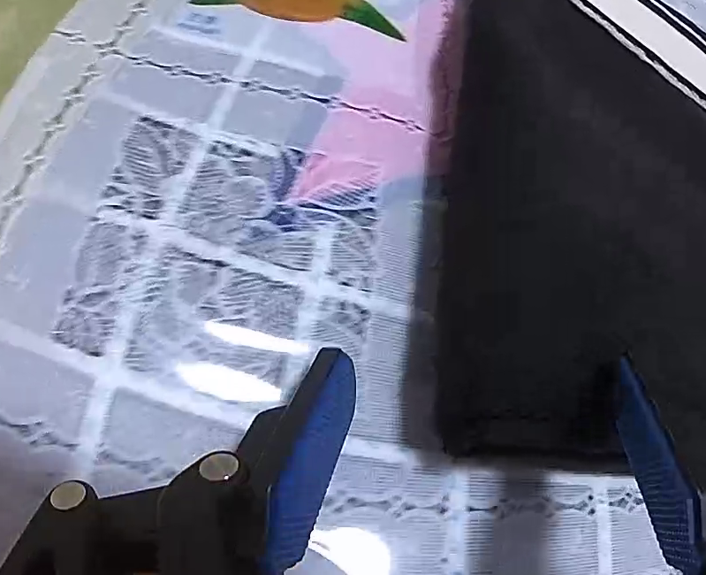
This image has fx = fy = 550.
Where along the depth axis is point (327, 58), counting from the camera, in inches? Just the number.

7.1

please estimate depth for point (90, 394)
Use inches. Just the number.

4.4

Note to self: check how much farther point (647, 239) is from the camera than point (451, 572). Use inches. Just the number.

1.1

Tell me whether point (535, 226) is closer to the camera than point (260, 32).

Yes.

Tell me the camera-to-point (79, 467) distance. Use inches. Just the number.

4.1

